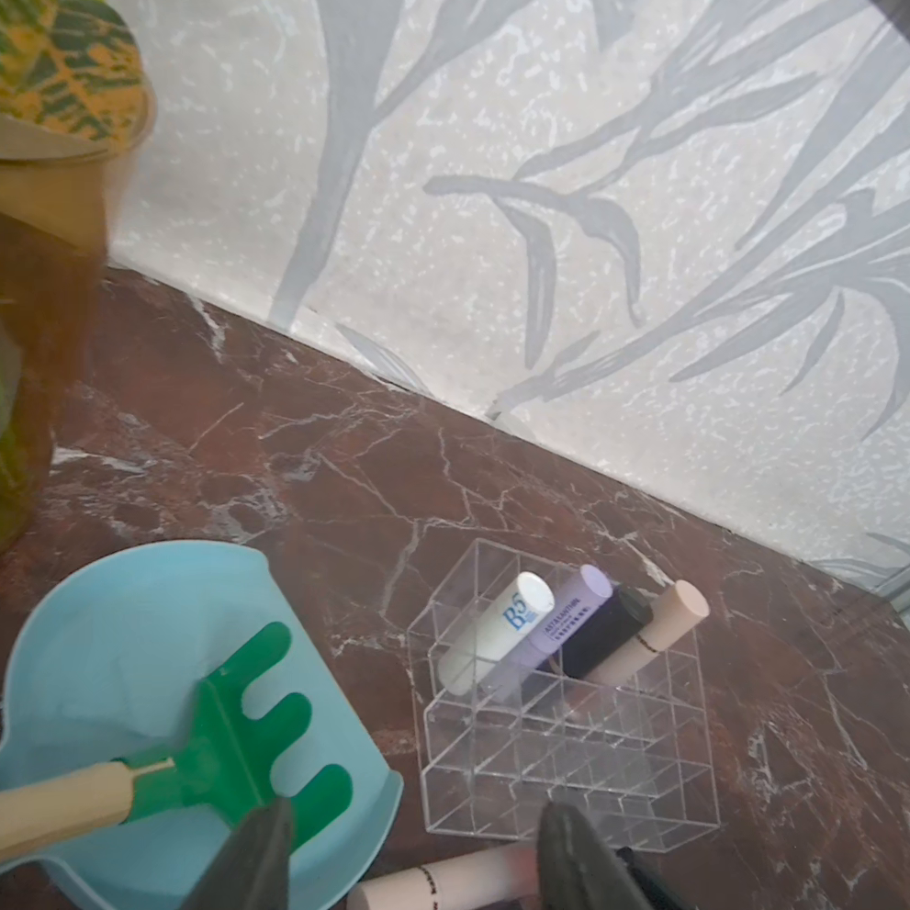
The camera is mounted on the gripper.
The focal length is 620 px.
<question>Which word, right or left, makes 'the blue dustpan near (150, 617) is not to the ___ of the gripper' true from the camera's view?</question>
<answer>right</answer>
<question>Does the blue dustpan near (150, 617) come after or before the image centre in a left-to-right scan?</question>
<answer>before</answer>
